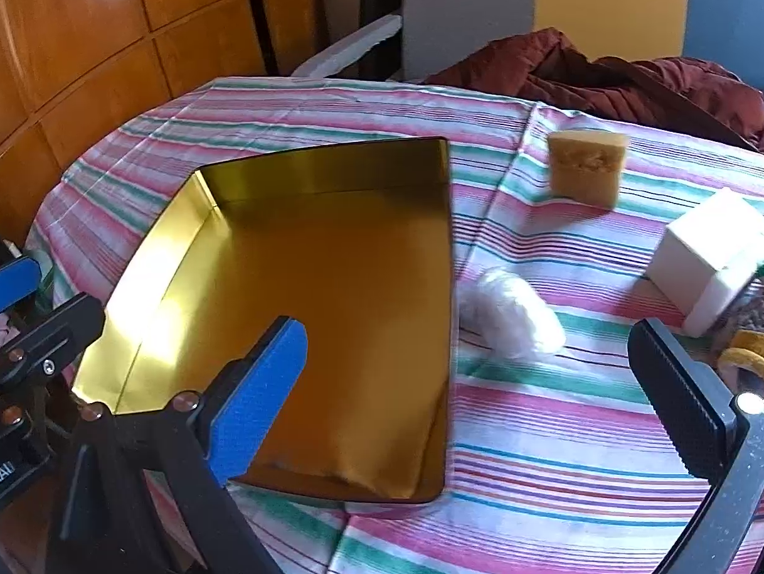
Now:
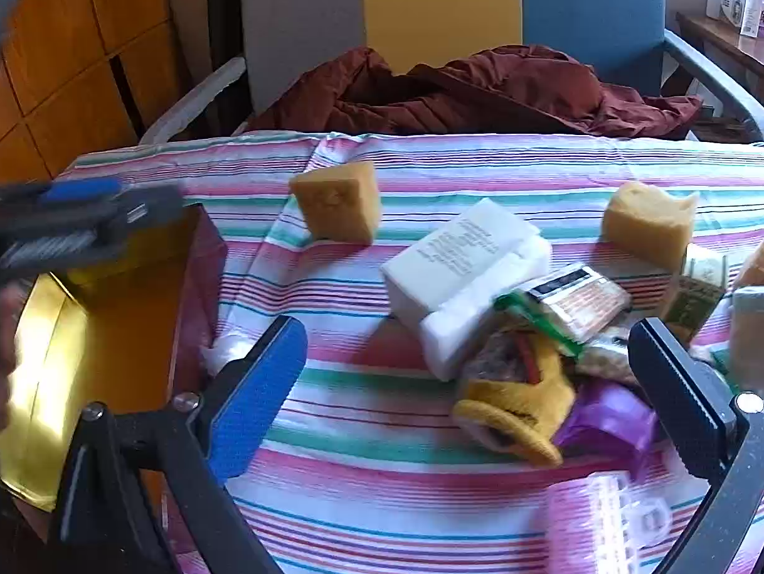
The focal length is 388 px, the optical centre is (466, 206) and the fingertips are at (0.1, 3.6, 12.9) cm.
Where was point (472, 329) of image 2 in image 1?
[744, 288]
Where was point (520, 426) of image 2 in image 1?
out of view
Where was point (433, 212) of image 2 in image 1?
[660, 193]
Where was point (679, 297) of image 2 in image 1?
out of view
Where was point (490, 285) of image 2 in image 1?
[754, 255]
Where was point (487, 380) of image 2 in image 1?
[754, 331]
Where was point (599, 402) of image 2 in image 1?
out of view
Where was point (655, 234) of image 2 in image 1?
out of view
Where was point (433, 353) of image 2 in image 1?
[708, 307]
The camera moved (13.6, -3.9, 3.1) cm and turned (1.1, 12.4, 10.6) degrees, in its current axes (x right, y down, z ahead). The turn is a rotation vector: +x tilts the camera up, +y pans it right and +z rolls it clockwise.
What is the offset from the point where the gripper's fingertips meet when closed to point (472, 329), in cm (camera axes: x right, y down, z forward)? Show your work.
In image 1: (744, 288)
Lens distortion: too large to triangulate
Depth by eye: about 20.1 cm
Right of the camera: about 0.3 cm
Down from the camera: about 6.6 cm
From the fingertips = (right, down, depth) - fingertips = (0.3, 6.6, 20.1) - (0.1, 3.6, 12.9) = (0.2, 3.0, 7.2) cm
If I closed now, would that point be between the fingertips? no
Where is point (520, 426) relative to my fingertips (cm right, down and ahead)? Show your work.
In image 1: out of view, so can't triangulate
Depth by eye: about 17.0 cm
Right of the camera: about 2.7 cm
Down from the camera: about 11.0 cm
From the fingertips = (right, down, depth) - fingertips = (2.7, 11.0, 17.0) - (0.1, 3.6, 12.9) = (2.6, 7.4, 4.1) cm
If I closed now, would that point be between the fingertips? no
